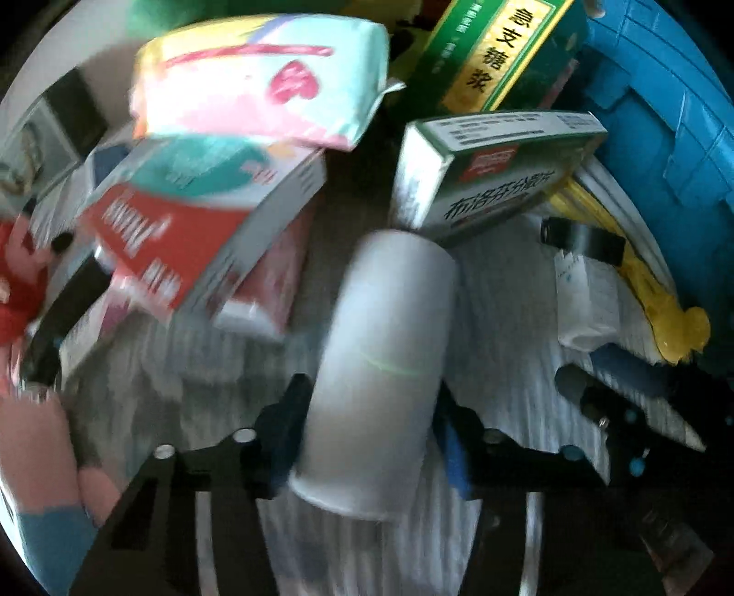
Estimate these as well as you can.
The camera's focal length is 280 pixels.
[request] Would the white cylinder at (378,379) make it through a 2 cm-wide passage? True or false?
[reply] false
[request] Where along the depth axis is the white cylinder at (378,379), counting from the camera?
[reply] around 8 cm
